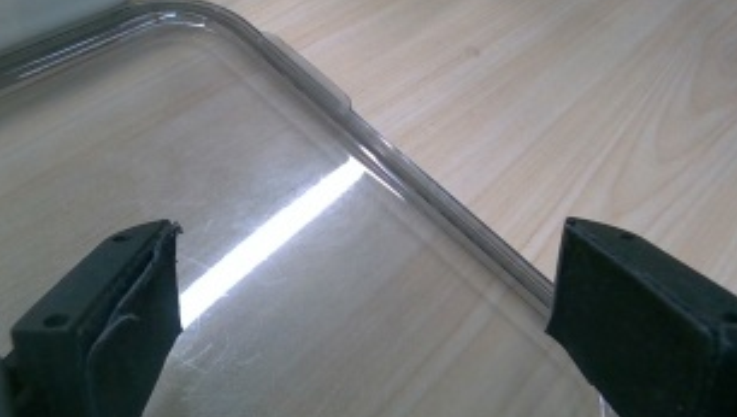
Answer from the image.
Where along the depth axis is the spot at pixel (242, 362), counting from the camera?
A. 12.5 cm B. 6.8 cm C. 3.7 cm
A.
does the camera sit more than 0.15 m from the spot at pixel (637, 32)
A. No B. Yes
B.
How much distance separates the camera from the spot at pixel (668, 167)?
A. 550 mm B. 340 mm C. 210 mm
C.
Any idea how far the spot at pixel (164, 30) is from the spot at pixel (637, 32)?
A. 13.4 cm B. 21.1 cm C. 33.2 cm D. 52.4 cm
B.
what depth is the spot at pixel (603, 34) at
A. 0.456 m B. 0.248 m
B.
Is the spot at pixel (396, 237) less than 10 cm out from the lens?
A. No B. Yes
A.
